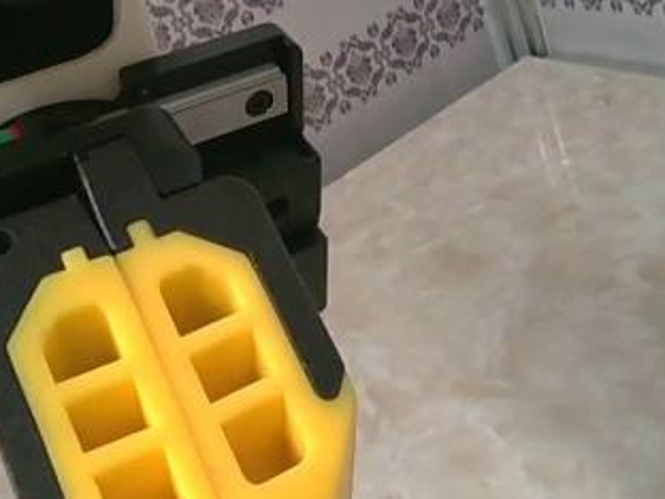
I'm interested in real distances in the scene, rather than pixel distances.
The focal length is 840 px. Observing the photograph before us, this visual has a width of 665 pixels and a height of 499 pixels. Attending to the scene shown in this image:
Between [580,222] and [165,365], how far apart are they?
0.572 metres

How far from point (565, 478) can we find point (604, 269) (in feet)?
0.587

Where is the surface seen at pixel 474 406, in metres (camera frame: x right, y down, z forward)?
(0.086, 0.097, 0.537)

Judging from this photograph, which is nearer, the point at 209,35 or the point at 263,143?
the point at 263,143

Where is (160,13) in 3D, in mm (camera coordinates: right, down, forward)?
(-157, -216, 754)

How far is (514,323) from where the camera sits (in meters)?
0.586

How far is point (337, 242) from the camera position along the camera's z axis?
75.1 centimetres

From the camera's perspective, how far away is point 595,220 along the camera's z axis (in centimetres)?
64.8

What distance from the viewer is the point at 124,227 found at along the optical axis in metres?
0.128

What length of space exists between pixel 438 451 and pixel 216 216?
412 mm

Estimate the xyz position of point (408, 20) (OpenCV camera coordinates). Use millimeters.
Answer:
(77, -238, 890)

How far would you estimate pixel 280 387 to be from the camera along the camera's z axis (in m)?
0.122

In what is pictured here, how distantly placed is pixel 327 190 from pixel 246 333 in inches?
28.26

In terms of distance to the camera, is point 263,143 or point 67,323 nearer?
point 67,323

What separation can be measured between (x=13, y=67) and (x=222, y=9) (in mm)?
702

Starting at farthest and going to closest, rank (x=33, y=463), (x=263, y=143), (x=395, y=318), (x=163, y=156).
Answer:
(x=395, y=318) > (x=263, y=143) > (x=163, y=156) > (x=33, y=463)

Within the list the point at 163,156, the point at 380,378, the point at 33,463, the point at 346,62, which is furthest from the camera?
the point at 346,62

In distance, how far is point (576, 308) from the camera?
0.578 metres

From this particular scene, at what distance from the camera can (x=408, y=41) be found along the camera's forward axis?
0.897 meters

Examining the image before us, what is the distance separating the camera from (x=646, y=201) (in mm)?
646

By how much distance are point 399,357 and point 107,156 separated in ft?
1.571

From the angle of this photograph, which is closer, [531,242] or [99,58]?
[99,58]

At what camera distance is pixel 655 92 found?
76.4 centimetres
